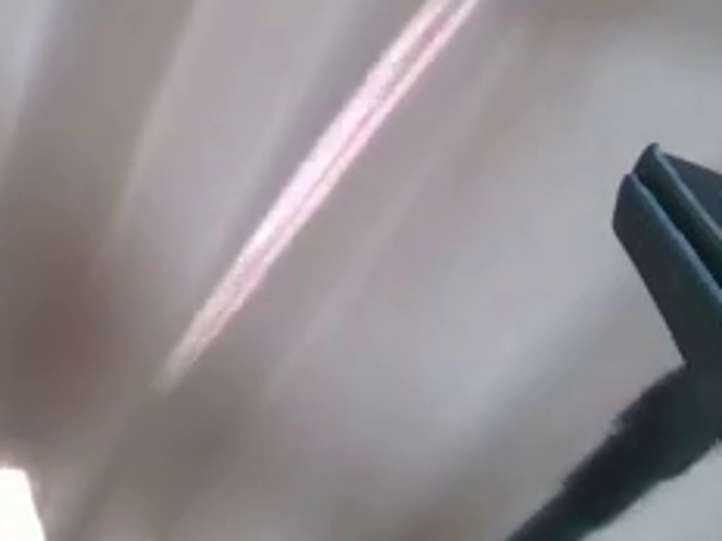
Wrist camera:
**Estimate the camera's range to the surface at 340,349. Use cm.**
79.5

**how far away is the surface at 614,23 from the camera in this shot
Use cm.**
59.4

**Where along the depth axis is the surface at 627,1, counting from the camera? Use cm.**
58.5

**Which has the larger distance to the camera, the surface at 437,433 or the surface at 477,247?**
surface at 437,433

**Is the surface at 340,443 more than 120 centimeters from where the picture was taken? Yes or no?**
no

